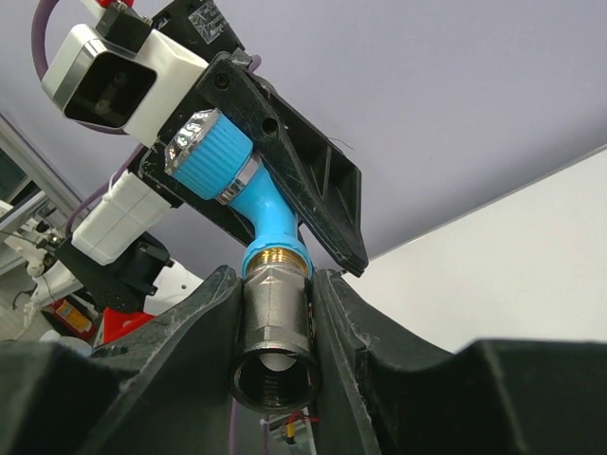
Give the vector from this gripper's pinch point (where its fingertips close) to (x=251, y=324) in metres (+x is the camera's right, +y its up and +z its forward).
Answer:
(-0.006, -0.012, -0.025)

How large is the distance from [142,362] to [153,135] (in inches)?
7.23

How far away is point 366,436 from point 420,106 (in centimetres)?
69.9

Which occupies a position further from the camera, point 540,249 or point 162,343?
point 540,249

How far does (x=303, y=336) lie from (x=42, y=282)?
142.7 centimetres

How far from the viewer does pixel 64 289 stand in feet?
4.128

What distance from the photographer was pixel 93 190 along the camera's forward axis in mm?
656

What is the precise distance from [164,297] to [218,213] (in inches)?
13.43

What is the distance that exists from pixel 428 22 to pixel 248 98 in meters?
0.541

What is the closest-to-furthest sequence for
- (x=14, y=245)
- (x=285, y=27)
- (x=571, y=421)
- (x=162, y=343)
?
1. (x=571, y=421)
2. (x=162, y=343)
3. (x=285, y=27)
4. (x=14, y=245)

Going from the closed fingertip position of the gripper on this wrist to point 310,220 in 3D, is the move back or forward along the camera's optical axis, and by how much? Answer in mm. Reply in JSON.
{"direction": "forward", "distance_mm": 37}

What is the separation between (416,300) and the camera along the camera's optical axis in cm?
68.8

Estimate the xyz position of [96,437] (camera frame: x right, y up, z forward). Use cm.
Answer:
(-2.3, -2.4, 4.4)

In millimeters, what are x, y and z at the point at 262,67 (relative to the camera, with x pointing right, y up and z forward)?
(-64, 244, 620)

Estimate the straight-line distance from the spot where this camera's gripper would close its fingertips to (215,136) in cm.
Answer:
6.8

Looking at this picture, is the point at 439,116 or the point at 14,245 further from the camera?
the point at 14,245

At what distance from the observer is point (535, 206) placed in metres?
0.724

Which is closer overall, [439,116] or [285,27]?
[285,27]

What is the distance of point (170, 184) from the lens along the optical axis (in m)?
0.218

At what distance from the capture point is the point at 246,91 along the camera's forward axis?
197mm

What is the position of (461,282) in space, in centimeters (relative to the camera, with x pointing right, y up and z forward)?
(25.5, -8.8, 67.6)

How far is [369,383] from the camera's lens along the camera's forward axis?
0.066 metres

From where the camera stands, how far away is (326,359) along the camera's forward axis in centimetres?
10.8

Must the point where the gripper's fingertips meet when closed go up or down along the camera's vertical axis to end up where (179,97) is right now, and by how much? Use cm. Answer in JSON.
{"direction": "up", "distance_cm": 8.7}

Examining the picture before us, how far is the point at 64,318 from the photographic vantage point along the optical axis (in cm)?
237.2

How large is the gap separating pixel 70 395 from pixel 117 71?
0.193m

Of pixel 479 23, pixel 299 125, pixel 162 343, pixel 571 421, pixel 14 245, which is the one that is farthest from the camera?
pixel 14 245
